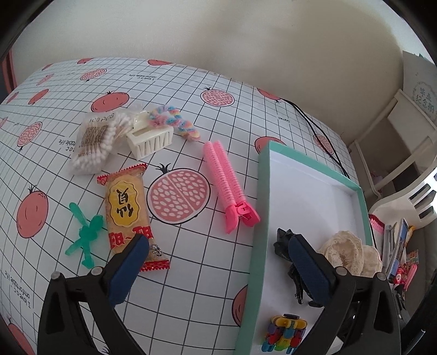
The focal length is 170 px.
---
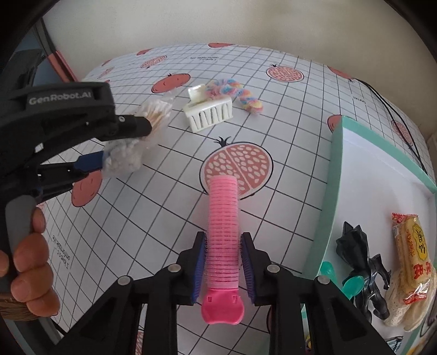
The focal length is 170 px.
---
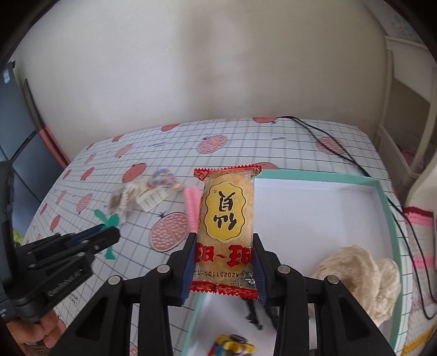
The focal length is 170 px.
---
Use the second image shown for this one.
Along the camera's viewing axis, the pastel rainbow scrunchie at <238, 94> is 0.14 meters out.
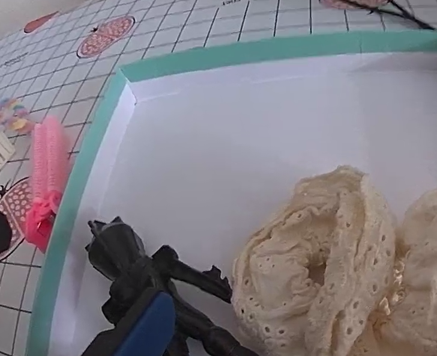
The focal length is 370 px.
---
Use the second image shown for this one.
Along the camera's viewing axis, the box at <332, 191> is 0.12 meters out.
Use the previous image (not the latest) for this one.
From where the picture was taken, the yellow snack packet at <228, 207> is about 0.11 meters away.
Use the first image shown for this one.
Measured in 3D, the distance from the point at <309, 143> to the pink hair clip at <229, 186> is 0.24 meters.
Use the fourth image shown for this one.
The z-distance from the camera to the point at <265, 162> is 0.20 meters.
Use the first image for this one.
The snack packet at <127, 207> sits 0.13 meters from the camera.
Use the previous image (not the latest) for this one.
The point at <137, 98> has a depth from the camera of 0.51 meters.
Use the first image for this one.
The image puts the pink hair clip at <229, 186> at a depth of 0.17 meters.
